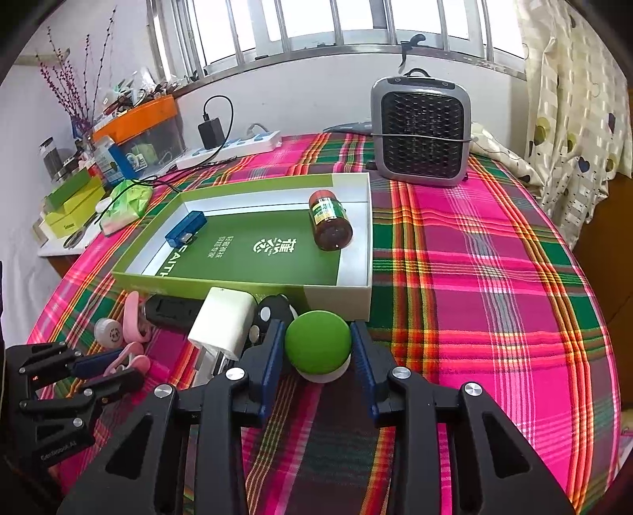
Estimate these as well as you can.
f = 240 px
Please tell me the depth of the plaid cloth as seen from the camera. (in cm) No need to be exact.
Around 15 centimetres.
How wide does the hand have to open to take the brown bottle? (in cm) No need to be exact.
I'd estimate 3 centimetres.
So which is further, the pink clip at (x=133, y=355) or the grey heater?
The grey heater is further away.
